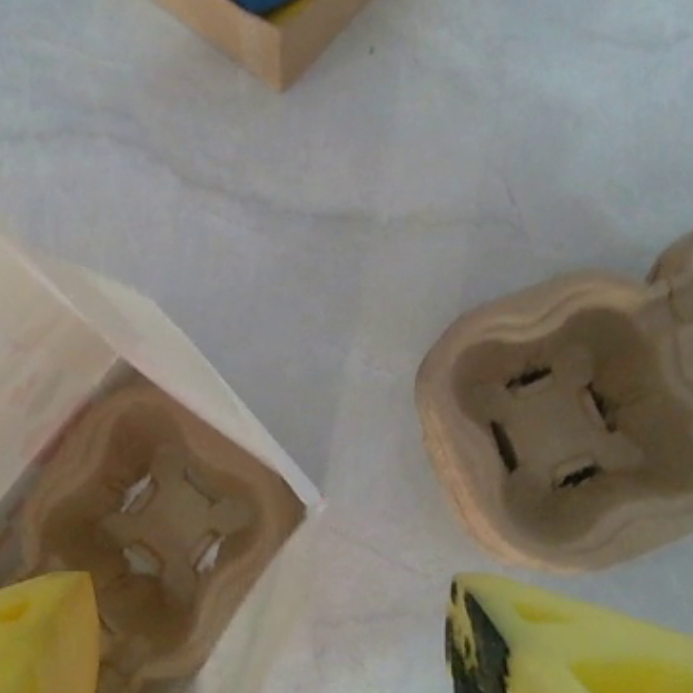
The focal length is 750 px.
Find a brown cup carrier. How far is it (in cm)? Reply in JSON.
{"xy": [143, 526], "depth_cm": 32.9}
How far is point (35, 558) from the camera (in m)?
0.317
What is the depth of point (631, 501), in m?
0.276
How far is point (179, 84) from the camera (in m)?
0.411
